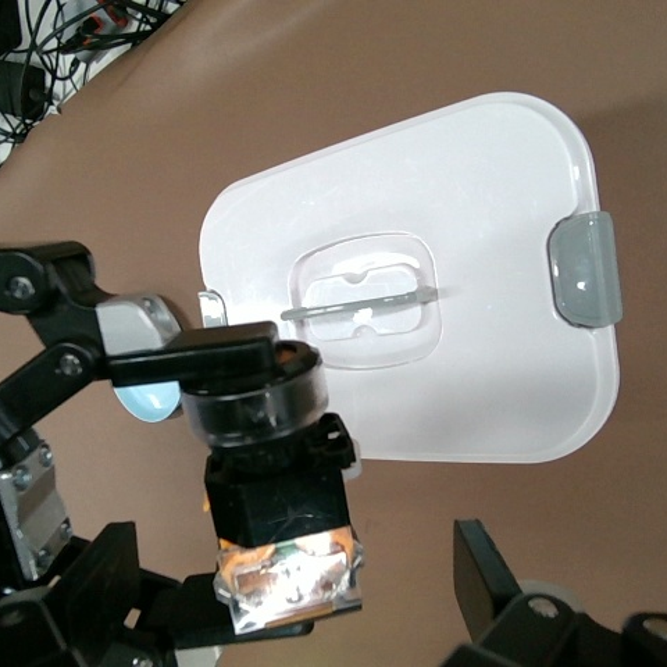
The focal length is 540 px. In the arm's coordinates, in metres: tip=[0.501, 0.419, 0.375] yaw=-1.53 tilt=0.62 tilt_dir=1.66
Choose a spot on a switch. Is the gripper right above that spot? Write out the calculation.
Switch: at (275, 480)
Going straight down, the gripper lands at: (338, 502)
Offset right in the image ≈ -0.017 m
Offset up in the image ≈ 0.009 m
Image right, in the arm's axes = (cos(yaw), sin(yaw)) = (cos(-1.53), sin(-1.53)) = (0.041, -0.999)
Image up, in the arm's axes = (-sin(yaw), cos(yaw)) = (0.999, 0.041)
Move = offset right × image right + offset up × image up = -0.017 × (0.041, -0.999) + 0.009 × (0.999, 0.041) = (0.008, 0.017) m
Goal = tip + move = (0.501, 0.419) + (0.008, 0.017) = (0.509, 0.436) m
Length of the move = √(0.008² + 0.017²) = 0.019 m
Lined up (within 0.02 m)? 0.019 < 0.02, so yes
